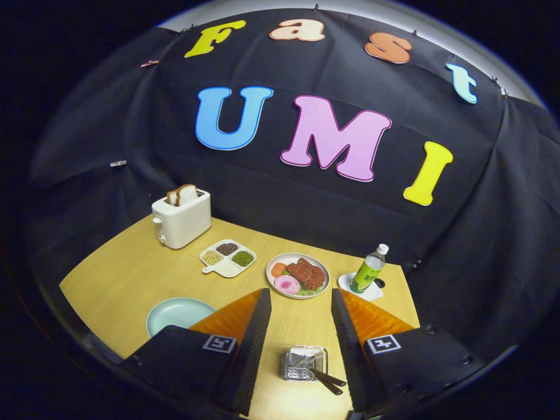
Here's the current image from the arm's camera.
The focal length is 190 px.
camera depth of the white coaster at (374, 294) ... 49 centimeters
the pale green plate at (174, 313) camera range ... 35 centimeters
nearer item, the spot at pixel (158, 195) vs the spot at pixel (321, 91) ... the spot at pixel (321, 91)
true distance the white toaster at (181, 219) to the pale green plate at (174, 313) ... 34 centimeters
